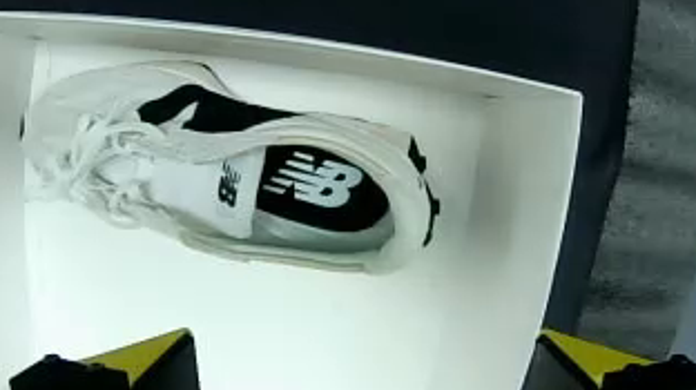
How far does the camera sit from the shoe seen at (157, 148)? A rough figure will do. The shoe seen at (157, 148) sits about 10 in away.
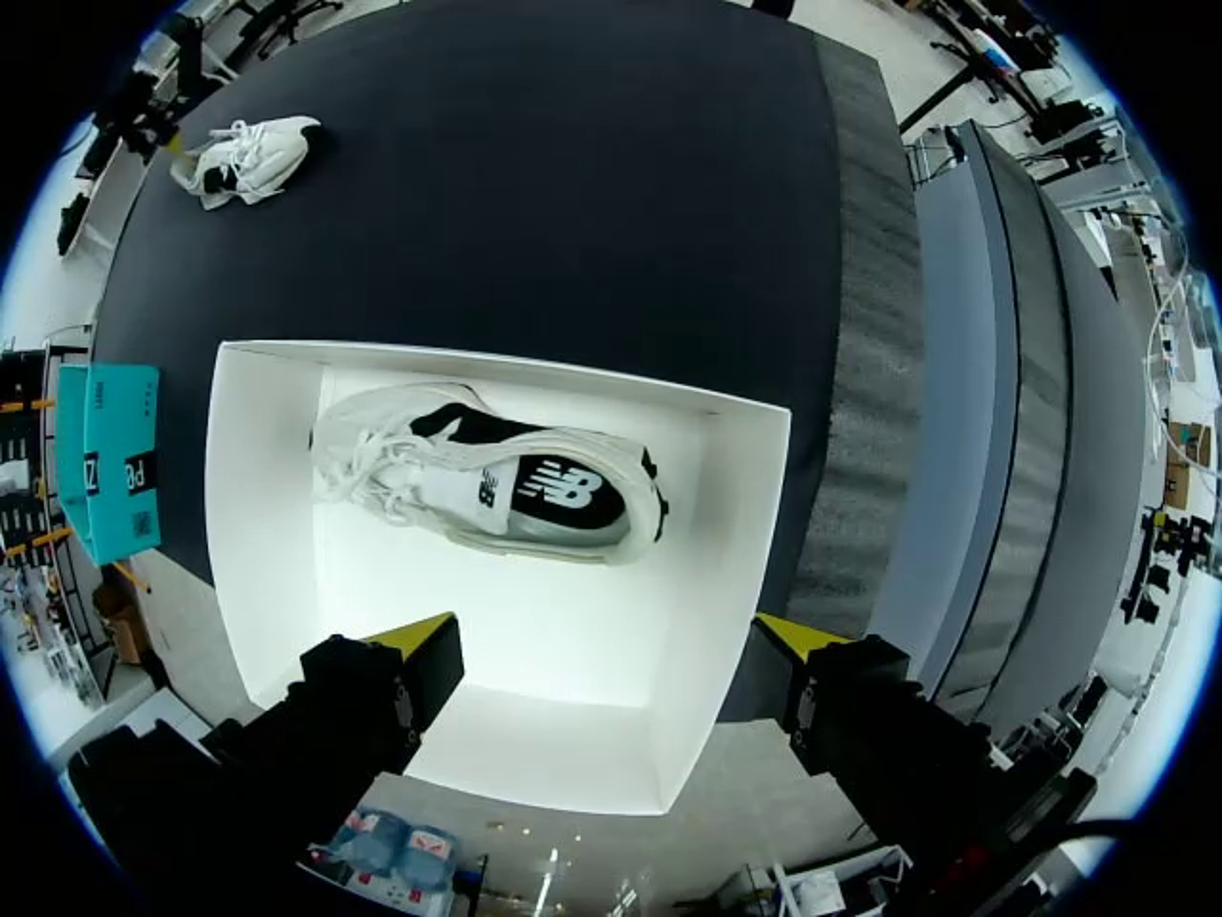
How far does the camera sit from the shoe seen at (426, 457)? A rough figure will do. The shoe seen at (426, 457) sits about 10 in away.
